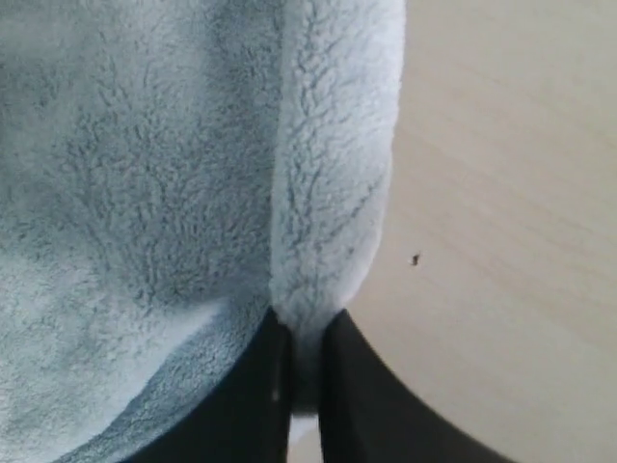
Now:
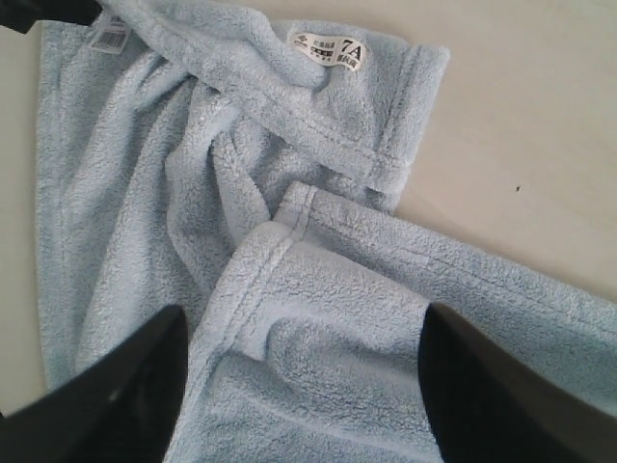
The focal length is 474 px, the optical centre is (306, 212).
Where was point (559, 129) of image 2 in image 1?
[476, 97]
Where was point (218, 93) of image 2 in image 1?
out of view
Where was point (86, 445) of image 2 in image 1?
on the gripper
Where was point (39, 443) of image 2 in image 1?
on the gripper
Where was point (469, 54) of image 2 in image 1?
out of view
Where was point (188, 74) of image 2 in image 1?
out of view
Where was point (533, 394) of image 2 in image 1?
on the gripper
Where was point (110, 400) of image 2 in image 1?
on the gripper
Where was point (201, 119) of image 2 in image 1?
out of view
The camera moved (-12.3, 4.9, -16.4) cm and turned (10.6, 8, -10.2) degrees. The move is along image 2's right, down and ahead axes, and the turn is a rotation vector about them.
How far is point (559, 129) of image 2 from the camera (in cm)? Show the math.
Same point in image 1: (476, 97)
Lens distortion: small
Corrected for the turn = (476, 97) rotated by (-10.6, -8, 10.2) degrees = (411, 213)
Disparity in x = 411 - 559 = -148 px
Pixels from centre = 411 - 306 = 105 px
Depth = (focal length × move right - pixels from centre × move ahead) / disparity = (474 × (-12.3) - 105 × (-16.4)) / (-148) = (-5830.2 - (-1722)) / (-148) = -4108.2 / (-148) = 27.8 cm
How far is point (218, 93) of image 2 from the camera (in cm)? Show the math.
Same point in image 1: out of view, so can't triangulate
Estimated depth ≈ 33.8 cm
